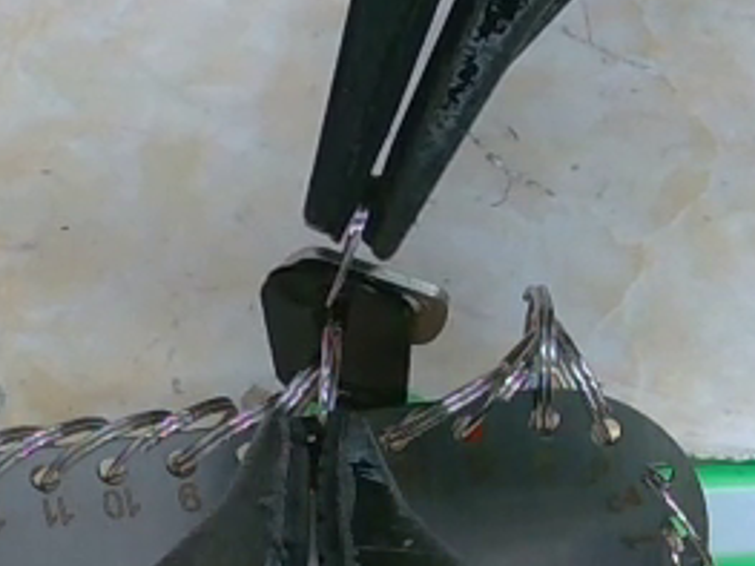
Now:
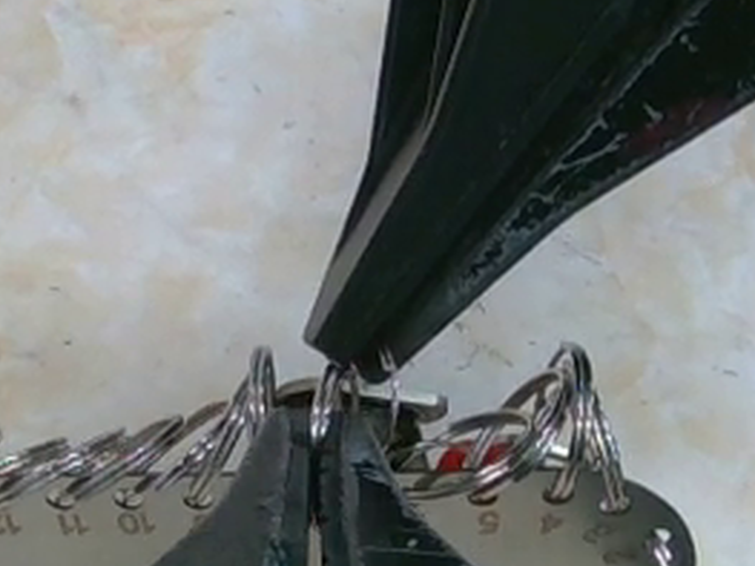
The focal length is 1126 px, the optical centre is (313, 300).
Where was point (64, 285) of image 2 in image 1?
[56, 167]
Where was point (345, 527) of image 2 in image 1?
on the gripper
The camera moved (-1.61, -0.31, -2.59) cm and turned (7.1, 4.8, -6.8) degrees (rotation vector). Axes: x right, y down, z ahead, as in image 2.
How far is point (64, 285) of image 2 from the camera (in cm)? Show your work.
Match in image 1: (56, 167)
Lens distortion: small
With the camera's turn undone = (56, 167) rotated by (-7.1, -4.8, 6.8) degrees = (-33, 270)
Shift in x = -33 − 64 = -97 px
Pixels from centre = -33 − 313 = -346 px
Depth = (focal length × move right − pixels from centre × move ahead) / shift = (1126 × (-1.61) − (-346) × (-2.59)) / (-97) = (-1812.86 − 896.14) / (-97) = -2709 / (-97) = 27.9 cm
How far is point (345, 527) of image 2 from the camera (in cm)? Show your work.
Match in image 1: it moves with the camera, so can't triangulate
Depth ≈ 10.3 cm
